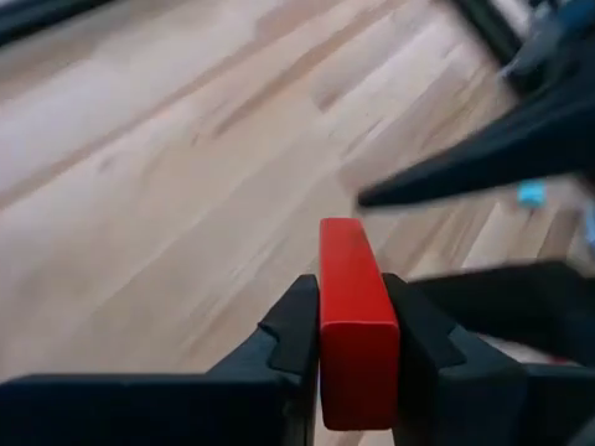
camera to the red bar block seen at (357, 311) distance pls
I need it in centimeters. Answer: Looks like 7.8 centimeters.
Which would the camera see as farther away: the surface at (487, 346) or the surface at (149, 63)? Answer: The surface at (149, 63) is the more distant one.
Distance of the surface at (304, 257) from the lens in centimeters? Answer: I'd estimate 35.3 centimeters.
What distance separates the red bar block seen at (357, 311) from the surface at (487, 346) in centimeters? Answer: Around 2.4 centimeters, point to point.
Camera distance of the surface at (283, 141) in centimeters? Answer: 37.9 centimeters, roughly.
distance camera the surface at (102, 179)
I need it in centimeters. Answer: Around 29.8 centimeters.
what's the gap in depth from the surface at (398, 123) to the surface at (479, 65)
I need it in centimeters. Answer: The gap is 10.9 centimeters.
From the surface at (304, 257), how far is the surface at (398, 123) in centimeters? Answer: Looks like 20.8 centimeters.
